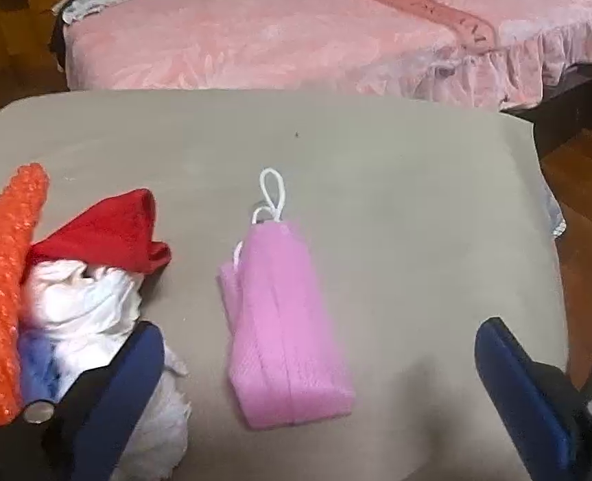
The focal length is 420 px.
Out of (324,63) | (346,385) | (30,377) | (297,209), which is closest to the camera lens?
(30,377)

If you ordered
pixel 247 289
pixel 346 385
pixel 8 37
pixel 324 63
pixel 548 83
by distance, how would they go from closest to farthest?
pixel 346 385 < pixel 247 289 < pixel 324 63 < pixel 548 83 < pixel 8 37

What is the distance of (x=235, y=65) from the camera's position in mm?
562

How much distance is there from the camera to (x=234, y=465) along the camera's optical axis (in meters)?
0.14

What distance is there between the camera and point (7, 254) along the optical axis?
11.7 cm

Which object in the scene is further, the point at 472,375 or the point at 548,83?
the point at 548,83

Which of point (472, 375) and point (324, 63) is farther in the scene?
point (324, 63)

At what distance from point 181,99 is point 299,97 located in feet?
0.36

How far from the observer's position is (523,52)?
0.78 metres

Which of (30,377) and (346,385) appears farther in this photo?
(346,385)

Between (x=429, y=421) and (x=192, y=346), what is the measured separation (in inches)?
3.98

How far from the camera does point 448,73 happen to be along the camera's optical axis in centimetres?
70.4

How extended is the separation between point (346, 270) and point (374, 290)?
1.8 cm

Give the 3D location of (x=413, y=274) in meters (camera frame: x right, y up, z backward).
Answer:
(0.055, -0.017, -0.193)

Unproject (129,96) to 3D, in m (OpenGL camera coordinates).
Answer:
(-0.170, 0.143, -0.387)

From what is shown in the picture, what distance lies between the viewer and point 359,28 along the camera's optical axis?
66.8 centimetres

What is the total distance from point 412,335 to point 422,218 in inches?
2.96

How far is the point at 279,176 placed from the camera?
0.845 ft

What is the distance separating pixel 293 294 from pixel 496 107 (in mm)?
798

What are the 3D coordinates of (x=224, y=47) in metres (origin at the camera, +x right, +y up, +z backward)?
(-0.117, 0.304, -0.613)

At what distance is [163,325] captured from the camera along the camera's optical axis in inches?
7.23

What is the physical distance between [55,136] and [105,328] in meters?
0.28

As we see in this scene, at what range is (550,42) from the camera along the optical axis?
0.82 meters
